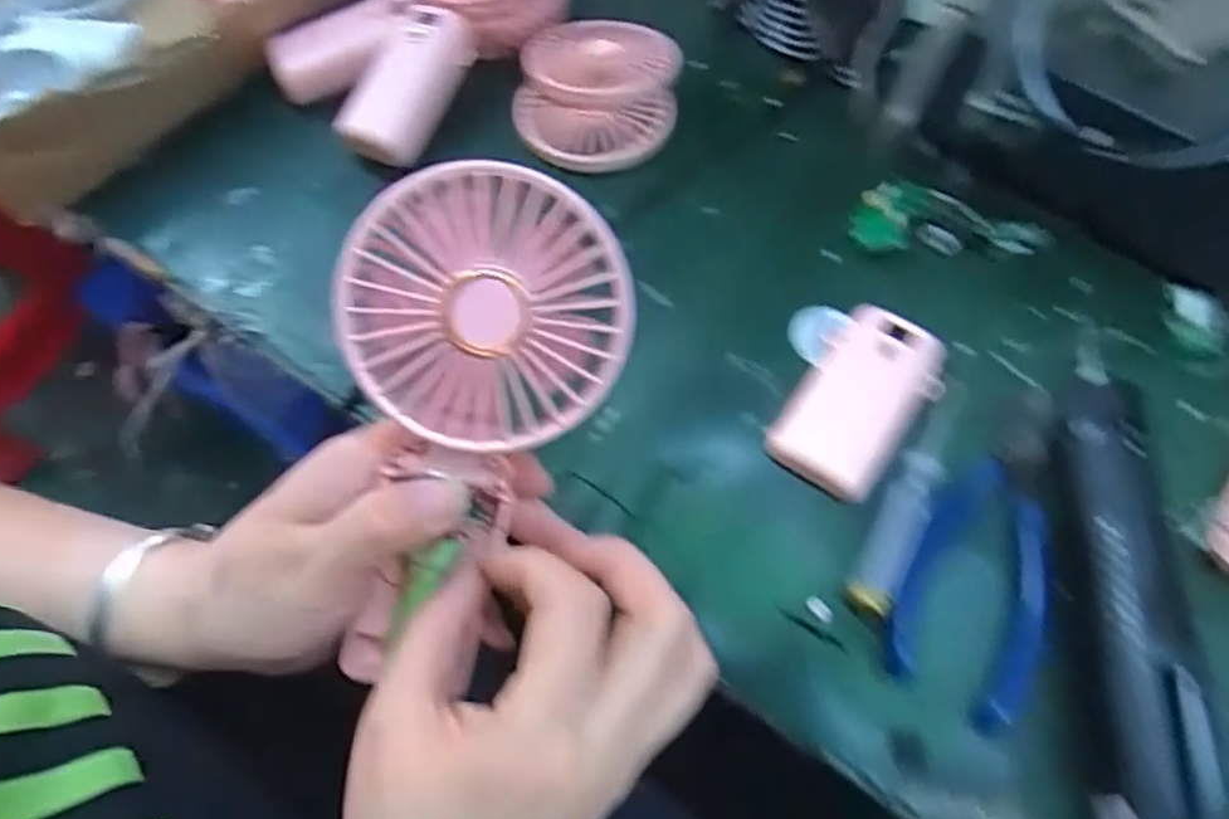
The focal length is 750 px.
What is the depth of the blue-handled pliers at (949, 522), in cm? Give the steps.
Edge pixels: (1041, 391), (989, 735)
Actual size parallel to the image plane: about 14.5 cm
Apparent size = sqrt((1041 - 989)^2 + (735 - 391)^2) = 348 px
Distance = focal length * actual size / apparent size = 750 * 14.5 / 348 = 31.2 cm
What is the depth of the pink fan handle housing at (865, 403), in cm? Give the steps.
Edge pixels: (909, 321), (804, 479)
Actual size parallel to the image plane: about 8.7 cm
Apparent size = sqrt((909 - 804)^2 + (479 - 321)^2) = 190 px
Distance = focal length * actual size / apparent size = 750 * 8.7 / 190 = 34.3 cm
